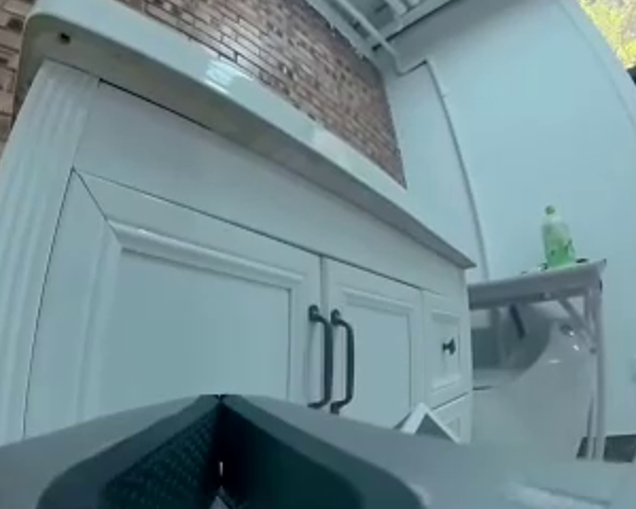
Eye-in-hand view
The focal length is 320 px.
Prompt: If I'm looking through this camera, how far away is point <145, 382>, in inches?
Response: Roughly 7.7 inches

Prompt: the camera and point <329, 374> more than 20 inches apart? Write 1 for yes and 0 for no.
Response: 0

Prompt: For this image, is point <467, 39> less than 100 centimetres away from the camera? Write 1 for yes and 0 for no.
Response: 0

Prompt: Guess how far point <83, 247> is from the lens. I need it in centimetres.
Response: Roughly 17.4 centimetres

